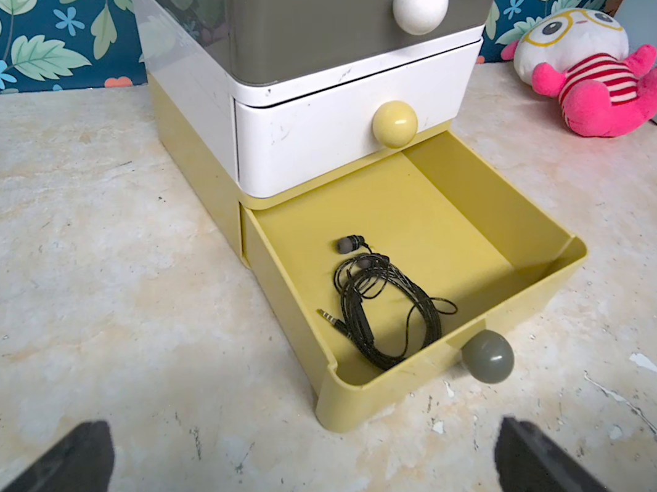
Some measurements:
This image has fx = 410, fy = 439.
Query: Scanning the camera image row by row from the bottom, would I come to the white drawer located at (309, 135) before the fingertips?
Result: no
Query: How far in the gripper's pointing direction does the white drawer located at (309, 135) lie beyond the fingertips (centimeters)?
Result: roughly 17.8 centimeters
